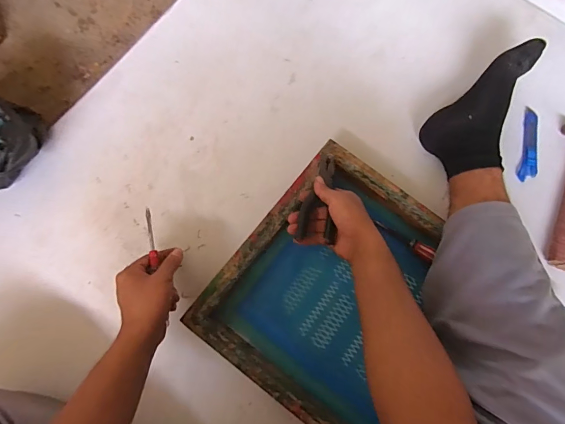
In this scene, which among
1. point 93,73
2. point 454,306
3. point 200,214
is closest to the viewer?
point 454,306

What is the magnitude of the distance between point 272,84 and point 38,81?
42.0 cm

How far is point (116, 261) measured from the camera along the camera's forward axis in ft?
2.044

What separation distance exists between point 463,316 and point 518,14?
0.567m

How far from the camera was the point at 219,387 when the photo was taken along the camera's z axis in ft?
1.866

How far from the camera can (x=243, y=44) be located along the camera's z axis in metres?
0.669

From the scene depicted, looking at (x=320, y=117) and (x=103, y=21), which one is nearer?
(x=320, y=117)

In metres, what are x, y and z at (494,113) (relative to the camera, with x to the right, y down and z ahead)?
(0.337, -0.156, 0.550)

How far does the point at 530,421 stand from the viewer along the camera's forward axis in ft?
1.146

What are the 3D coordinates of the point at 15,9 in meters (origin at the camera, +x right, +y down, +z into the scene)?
(-0.494, -0.380, 0.739)

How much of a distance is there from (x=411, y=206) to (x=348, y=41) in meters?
0.329

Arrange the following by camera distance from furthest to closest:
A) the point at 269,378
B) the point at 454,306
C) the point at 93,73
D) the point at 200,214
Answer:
the point at 93,73 > the point at 200,214 > the point at 269,378 > the point at 454,306

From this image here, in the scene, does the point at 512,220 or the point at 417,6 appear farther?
the point at 417,6

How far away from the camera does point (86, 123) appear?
66.2cm

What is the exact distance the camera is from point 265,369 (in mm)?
530

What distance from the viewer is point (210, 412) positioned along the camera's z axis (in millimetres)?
560

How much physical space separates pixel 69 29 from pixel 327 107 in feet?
1.670

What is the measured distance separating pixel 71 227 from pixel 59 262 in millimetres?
56

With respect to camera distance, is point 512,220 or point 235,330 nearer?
point 512,220

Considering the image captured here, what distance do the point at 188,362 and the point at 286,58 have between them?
53.3 centimetres

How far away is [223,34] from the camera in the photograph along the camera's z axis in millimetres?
673

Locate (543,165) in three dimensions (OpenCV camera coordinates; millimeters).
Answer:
(454, -80, 597)

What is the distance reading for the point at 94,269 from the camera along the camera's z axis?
620mm
